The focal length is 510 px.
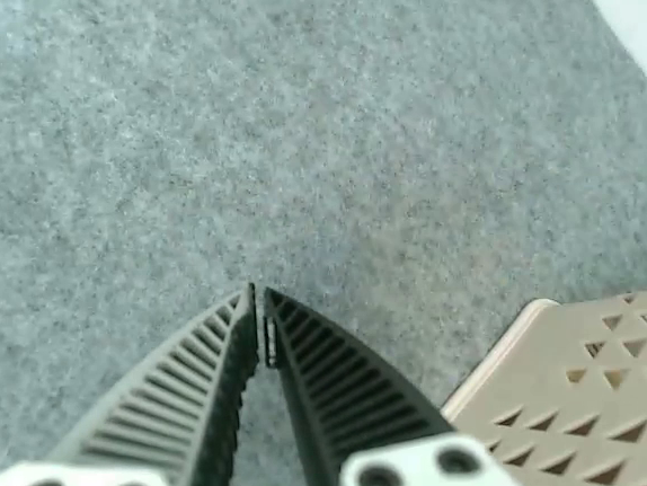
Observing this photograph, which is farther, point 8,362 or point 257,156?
point 257,156

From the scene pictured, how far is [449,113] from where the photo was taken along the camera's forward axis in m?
0.26

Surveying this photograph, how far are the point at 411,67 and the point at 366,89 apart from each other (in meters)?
0.03

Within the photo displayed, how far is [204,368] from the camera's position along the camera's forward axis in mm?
99

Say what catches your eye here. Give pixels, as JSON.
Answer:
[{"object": "beige perforated panel", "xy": [583, 385]}]

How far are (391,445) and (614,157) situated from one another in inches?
11.55

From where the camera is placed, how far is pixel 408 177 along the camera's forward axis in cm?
24.1

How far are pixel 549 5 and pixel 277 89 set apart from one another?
20.5 centimetres

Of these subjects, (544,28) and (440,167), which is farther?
(544,28)

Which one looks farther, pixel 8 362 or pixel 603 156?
pixel 603 156

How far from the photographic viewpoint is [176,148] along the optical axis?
0.20 meters

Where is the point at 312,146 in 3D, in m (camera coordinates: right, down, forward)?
(-0.005, -0.043, 0.225)

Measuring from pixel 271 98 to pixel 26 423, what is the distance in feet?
0.50

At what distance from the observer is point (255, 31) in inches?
9.04

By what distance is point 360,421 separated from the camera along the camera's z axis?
0.09 m

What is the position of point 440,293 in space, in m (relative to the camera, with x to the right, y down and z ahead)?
(0.053, 0.023, 0.230)

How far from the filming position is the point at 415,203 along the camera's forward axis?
239 millimetres

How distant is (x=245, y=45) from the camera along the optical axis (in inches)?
8.86
